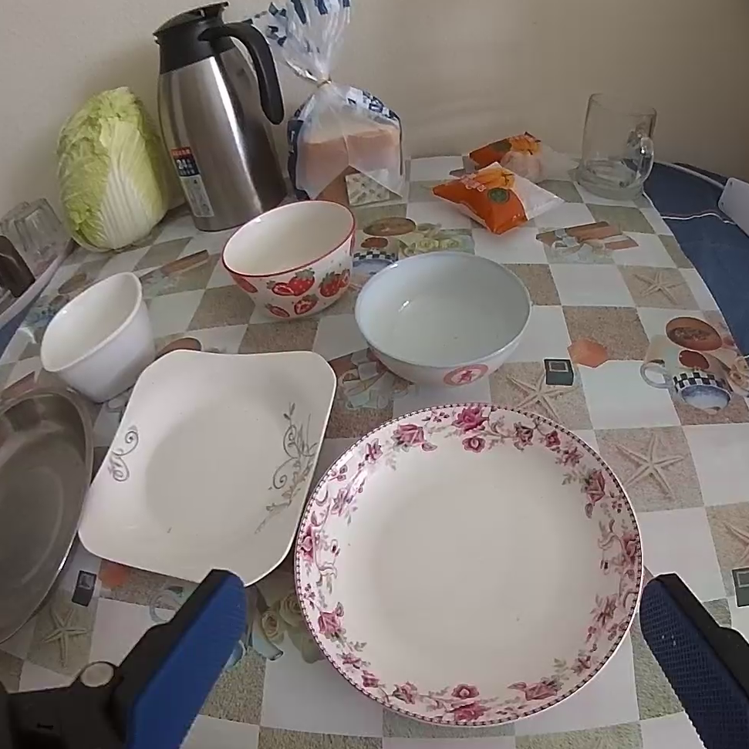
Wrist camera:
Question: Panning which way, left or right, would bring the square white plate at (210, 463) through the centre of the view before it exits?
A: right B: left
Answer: B: left

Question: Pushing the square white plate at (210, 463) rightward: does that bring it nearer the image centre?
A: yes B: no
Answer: A: yes

